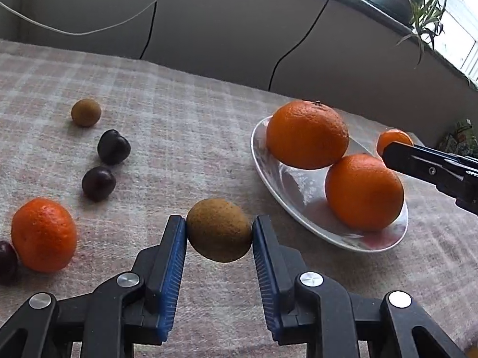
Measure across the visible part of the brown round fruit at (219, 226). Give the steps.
Actual size ≈ 2.6 cm
Opposite edges: (219, 197), (219, 262)
Apparent size = 262 − 197 = 65 px
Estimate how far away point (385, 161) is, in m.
0.178
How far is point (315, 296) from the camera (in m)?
0.070
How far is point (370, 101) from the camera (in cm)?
63.1
